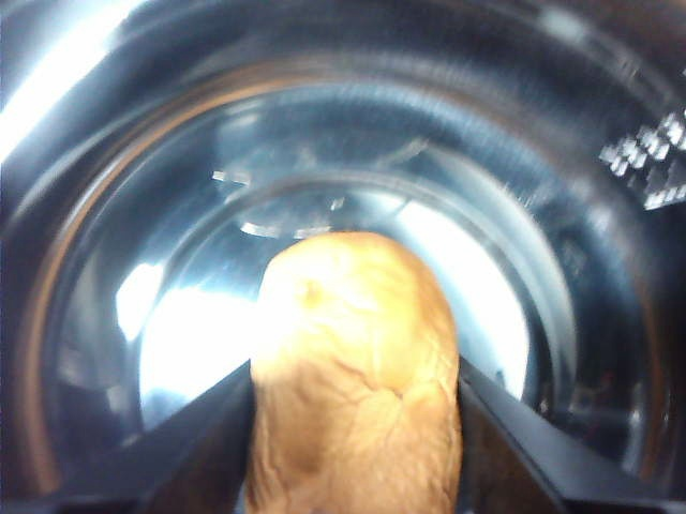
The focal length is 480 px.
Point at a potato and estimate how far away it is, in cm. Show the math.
Location: (354, 374)
Opposite edges: (251, 372), (458, 372)
Size in pixels = 458 - 251 = 207 px
True size ~ 4.4 cm
Distance = focal length * true size / size in pixels = 480 * 4.4 / 207 = 10.2 cm
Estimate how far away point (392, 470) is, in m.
0.090
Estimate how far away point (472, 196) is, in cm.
14.5
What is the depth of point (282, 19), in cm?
10.9
